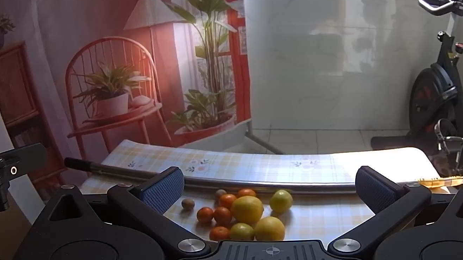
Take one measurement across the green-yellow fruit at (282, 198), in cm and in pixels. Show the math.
Actual size ≈ 4.8 cm
Endpoints: (273, 210), (289, 192)
Size in pixels = √((289 − 273)² + (210 − 192)²) = 24 px
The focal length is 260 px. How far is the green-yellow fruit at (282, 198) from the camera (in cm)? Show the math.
Depth = focal length × actual size ÷ size in pixels = 260 × 4.8 ÷ 24 = 52.0 cm
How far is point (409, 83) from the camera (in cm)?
152.2
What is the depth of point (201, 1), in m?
1.095
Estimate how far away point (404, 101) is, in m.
1.576
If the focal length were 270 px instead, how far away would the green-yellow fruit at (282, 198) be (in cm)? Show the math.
Depth = focal length × actual size ÷ size in pixels = 270 × 4.8 ÷ 24 = 54.0 cm
